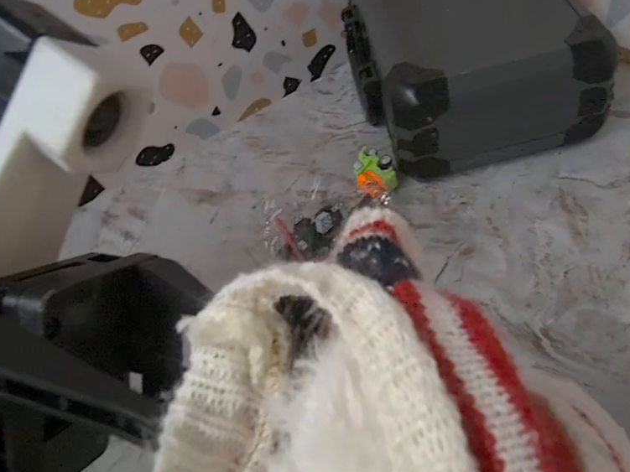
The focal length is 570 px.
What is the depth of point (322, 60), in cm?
77.4
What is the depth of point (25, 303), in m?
0.178
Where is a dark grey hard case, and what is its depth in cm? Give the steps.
Pixel: (480, 62)
Endpoints: (353, 71), (589, 10)
Apparent size = √((589 - 353)² + (71 - 10)²) = 244 px
Real size ≈ 23.4 cm
Depth = focal length × real size / apparent size = 570 × 23.4 / 244 = 54.7 cm
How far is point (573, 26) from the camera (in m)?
0.516
